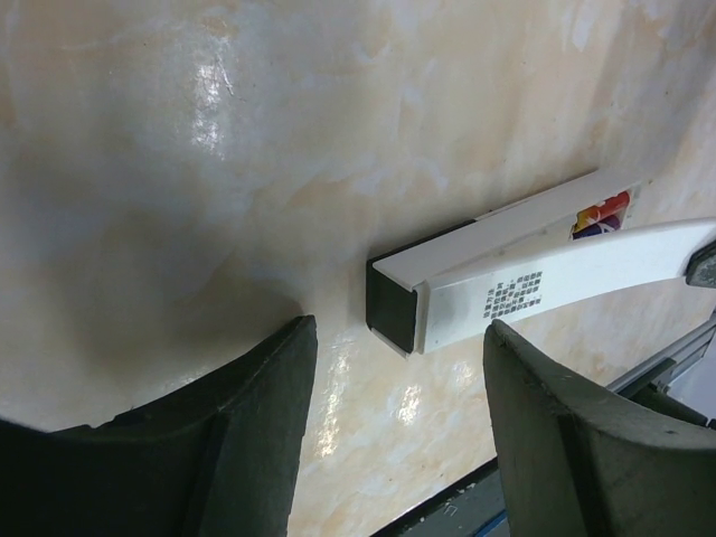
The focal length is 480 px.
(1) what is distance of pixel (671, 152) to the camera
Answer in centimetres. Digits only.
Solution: 28.9
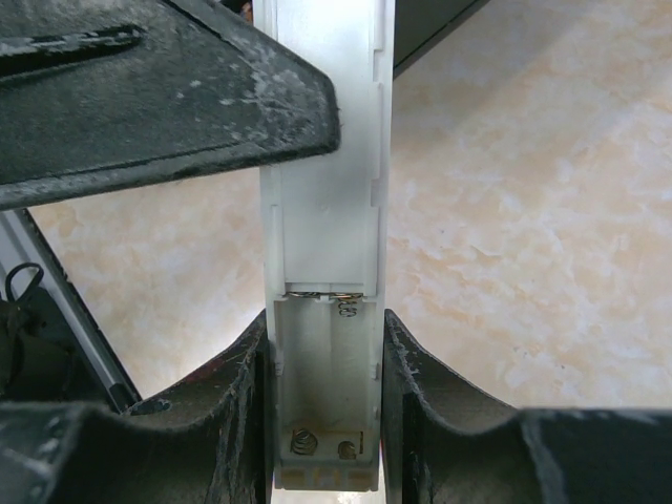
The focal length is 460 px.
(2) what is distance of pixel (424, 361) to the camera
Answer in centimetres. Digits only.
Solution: 9.8
